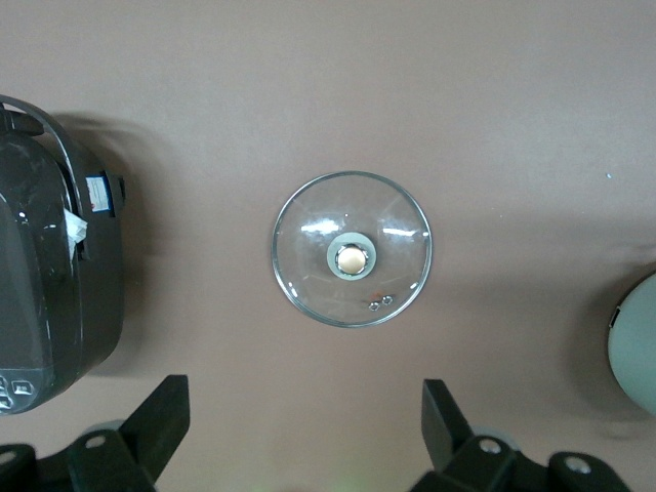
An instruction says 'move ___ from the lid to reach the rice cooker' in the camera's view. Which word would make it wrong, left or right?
right
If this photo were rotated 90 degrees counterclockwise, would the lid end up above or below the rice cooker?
above
